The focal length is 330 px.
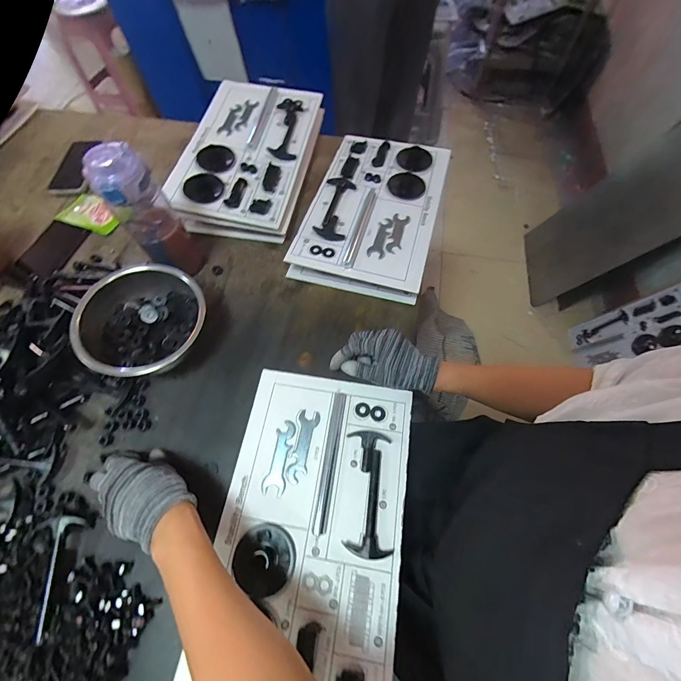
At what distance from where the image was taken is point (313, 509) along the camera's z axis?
412mm

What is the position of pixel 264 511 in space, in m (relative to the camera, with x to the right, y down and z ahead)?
(-0.096, 0.215, 0.413)

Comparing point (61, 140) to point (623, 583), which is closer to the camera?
point (623, 583)

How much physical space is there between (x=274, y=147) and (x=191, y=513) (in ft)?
2.072

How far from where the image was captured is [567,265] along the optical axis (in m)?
1.213

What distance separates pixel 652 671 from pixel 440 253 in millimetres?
1502

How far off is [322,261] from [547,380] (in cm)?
36.4

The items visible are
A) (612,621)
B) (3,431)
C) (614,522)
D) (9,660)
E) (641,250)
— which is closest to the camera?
(612,621)

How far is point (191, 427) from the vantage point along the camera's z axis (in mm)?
473

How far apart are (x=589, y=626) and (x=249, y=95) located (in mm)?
912

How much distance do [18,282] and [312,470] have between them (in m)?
0.671

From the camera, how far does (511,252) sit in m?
1.526

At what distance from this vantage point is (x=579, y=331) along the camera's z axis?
1301 mm

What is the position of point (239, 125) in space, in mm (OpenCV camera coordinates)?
(-207, -440, 671)

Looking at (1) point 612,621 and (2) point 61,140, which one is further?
(2) point 61,140

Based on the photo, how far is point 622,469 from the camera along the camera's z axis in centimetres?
21.0

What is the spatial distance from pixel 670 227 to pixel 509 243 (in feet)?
1.949

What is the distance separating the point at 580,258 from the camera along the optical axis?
3.774 ft

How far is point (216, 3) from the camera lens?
1189 millimetres

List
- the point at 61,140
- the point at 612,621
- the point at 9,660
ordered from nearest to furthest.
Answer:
the point at 612,621
the point at 9,660
the point at 61,140

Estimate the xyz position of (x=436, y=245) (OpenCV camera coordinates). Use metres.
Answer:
(0.441, -0.439, 1.511)

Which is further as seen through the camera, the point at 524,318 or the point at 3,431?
the point at 524,318

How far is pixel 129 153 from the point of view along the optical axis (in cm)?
41.8
